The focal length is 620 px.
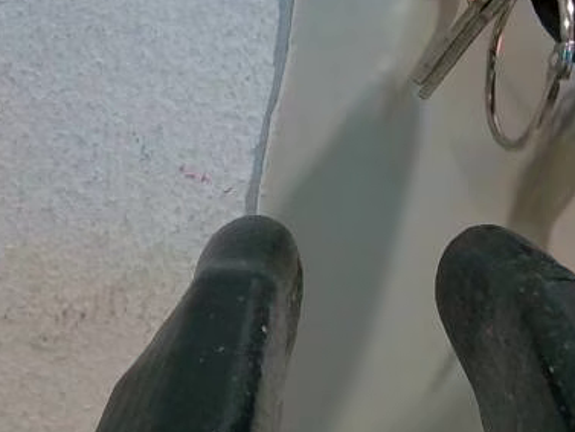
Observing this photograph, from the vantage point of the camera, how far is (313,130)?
0.175m

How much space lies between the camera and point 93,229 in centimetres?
16.7

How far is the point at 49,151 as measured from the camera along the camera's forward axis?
0.156 m

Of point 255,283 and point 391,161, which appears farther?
point 391,161

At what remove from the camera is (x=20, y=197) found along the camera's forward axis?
0.158 meters

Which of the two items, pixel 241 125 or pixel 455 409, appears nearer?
pixel 241 125

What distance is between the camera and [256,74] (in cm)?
16.5

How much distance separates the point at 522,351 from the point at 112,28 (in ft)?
0.398

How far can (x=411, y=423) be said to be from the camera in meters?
0.234

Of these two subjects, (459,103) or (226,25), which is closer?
(226,25)

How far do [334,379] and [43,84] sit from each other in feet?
0.428

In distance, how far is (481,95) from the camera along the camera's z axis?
187 millimetres

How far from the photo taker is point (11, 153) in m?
0.153

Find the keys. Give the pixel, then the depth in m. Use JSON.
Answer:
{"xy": [482, 5], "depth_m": 0.166}

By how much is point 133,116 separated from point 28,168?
0.028 meters

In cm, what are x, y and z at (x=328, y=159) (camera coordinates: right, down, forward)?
(1.2, -1.6, 18.0)

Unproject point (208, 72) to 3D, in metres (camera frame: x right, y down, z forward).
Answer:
(-0.020, -0.037, 0.161)
